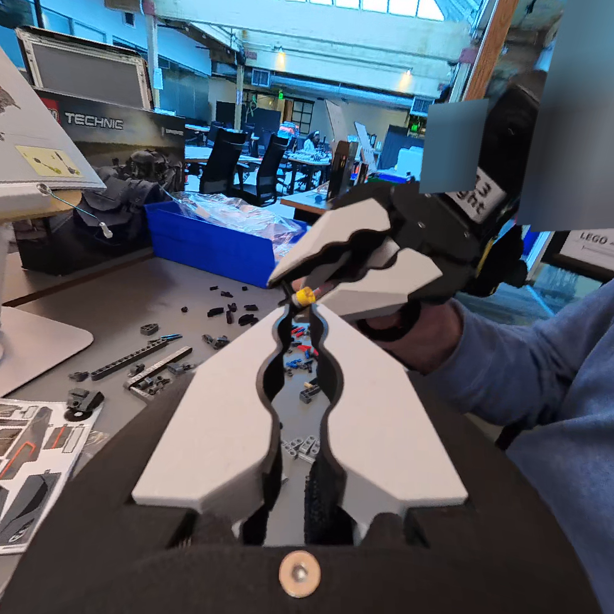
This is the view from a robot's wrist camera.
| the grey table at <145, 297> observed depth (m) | 0.554 |
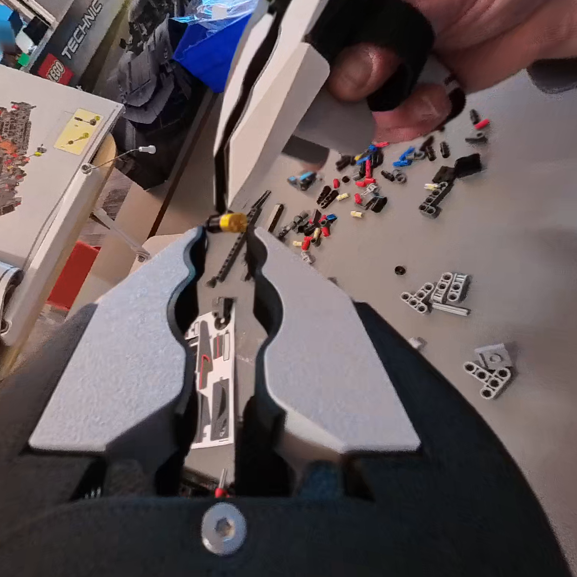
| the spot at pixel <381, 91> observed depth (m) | 0.165 |
